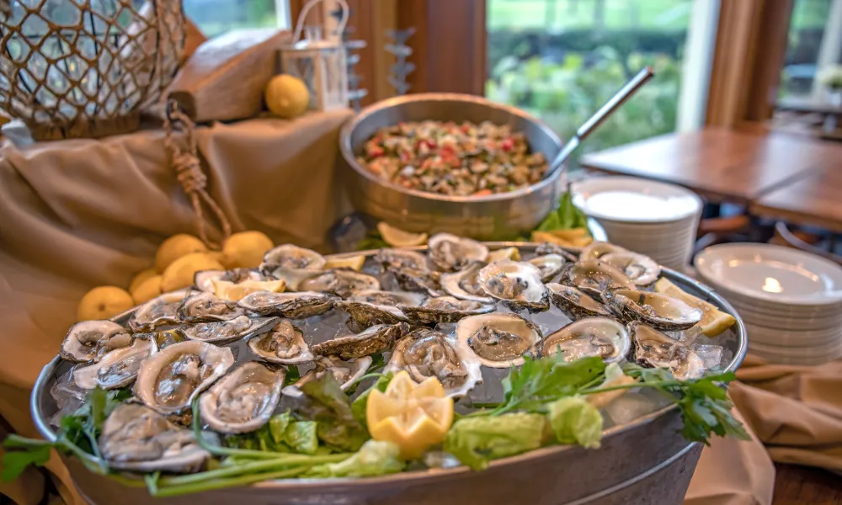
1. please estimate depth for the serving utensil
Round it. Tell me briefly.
Roughly 100 centimetres.
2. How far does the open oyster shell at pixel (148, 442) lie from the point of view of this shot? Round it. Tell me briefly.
That's 56 centimetres.
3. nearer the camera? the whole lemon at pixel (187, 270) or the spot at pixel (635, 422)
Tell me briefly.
Going with the spot at pixel (635, 422).
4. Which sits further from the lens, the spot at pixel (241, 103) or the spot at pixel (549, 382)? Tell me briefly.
Farther: the spot at pixel (241, 103)
